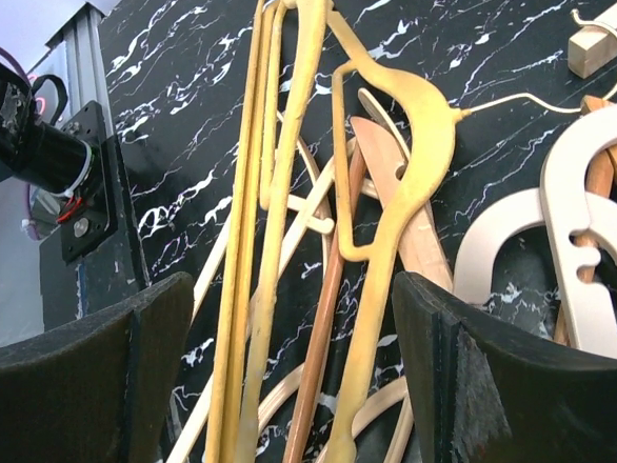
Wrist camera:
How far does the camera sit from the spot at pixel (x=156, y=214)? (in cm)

36.7 centimeters

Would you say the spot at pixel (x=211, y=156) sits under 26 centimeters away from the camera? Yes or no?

no

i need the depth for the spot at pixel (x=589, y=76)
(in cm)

22.2 centimeters

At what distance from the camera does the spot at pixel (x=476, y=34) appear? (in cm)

26.6 centimeters

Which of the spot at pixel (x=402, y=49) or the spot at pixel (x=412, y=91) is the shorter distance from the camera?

the spot at pixel (x=412, y=91)

